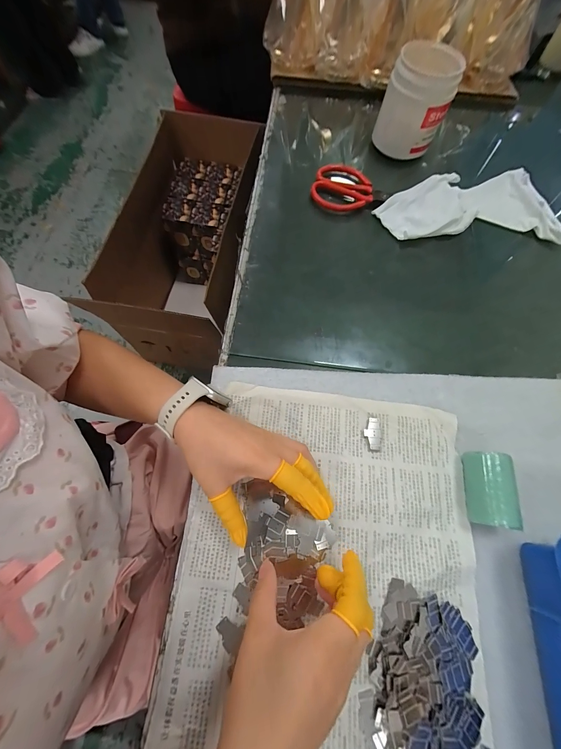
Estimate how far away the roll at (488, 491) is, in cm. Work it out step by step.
Edges: (487, 452), (495, 527)
Actual span ≈ 7.4 cm
Span in the image = √((495 - 487)² + (527 - 452)²) = 75 px
Focal length ≈ 270 px
Depth = focal length × actual span / span in the image = 270 × 7.4 / 75 = 26.6 cm
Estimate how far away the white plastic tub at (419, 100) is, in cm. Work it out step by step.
Edges: (440, 42), (394, 159)
Actual span ≈ 18.7 cm
Span in the image = √((440 - 394)² + (159 - 42)²) = 126 px
Depth = focal length × actual span / span in the image = 270 × 18.7 / 126 = 40.1 cm
